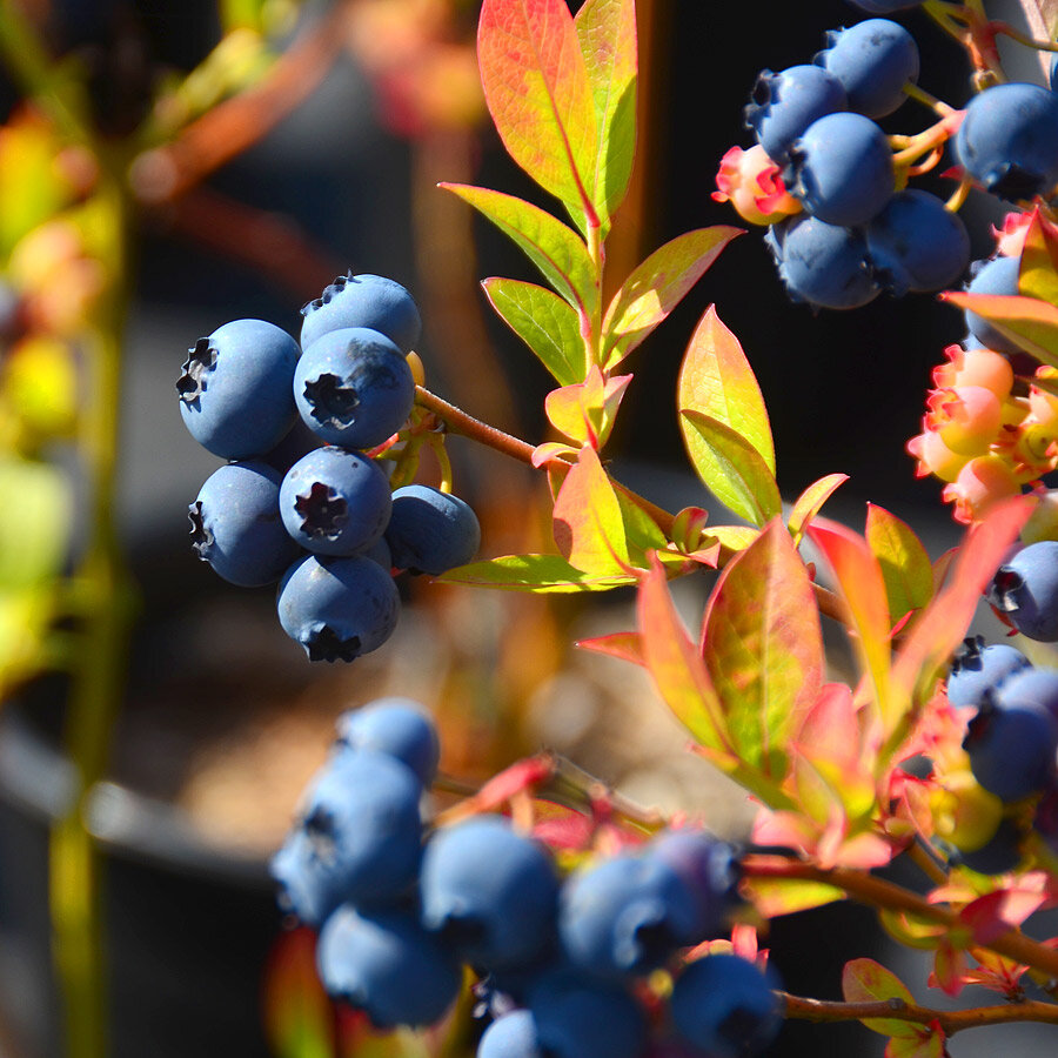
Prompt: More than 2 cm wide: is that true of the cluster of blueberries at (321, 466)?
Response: Yes.

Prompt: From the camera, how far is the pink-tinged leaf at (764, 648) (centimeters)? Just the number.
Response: 22.4

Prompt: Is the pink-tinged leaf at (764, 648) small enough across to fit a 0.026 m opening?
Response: Yes.

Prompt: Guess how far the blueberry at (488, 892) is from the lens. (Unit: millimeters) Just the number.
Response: 190

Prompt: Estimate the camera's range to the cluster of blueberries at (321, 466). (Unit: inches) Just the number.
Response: 9.2

